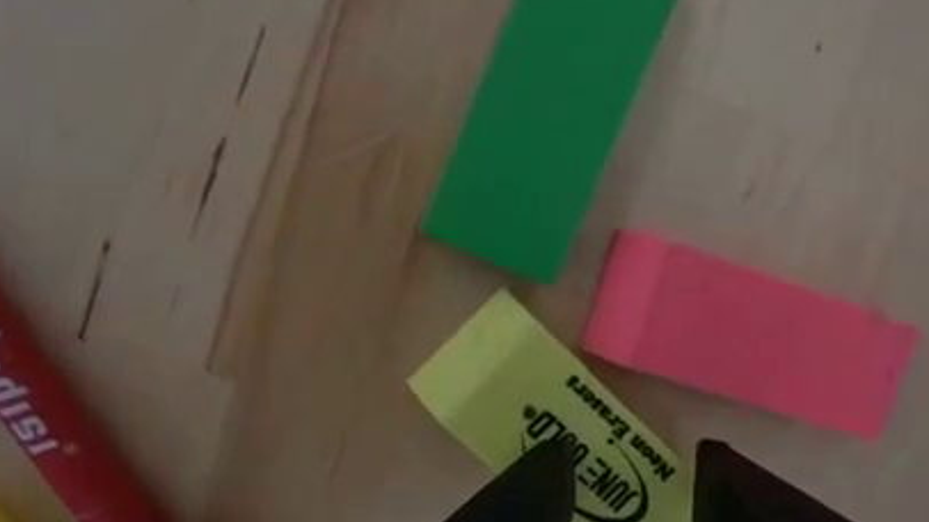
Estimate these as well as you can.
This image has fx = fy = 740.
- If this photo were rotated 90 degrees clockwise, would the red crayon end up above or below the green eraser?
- above
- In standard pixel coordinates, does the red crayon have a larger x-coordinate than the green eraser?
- no
